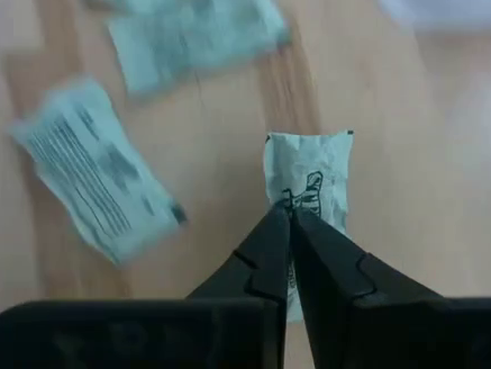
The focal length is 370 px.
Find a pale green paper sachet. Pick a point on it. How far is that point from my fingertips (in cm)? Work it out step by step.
Where the fingertips would meet: at (298, 226), depth ≈ 10.9 cm
Pale green paper sachet: at (91, 167), depth ≈ 11.5 cm
Ahead = object depth − fingertip depth = 11.5 − 10.9 = 0.6 cm
Right of the fingertips ≈ -6.5 cm
Down from the fingertips ≈ -1.8 cm
Total distance = √(ahead² + right² + down²) = √(0.6² + (-6.5)² + (-1.8)²) = 6.8 cm
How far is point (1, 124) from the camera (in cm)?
11.6
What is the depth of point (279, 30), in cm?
12.9
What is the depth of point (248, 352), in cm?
3.6
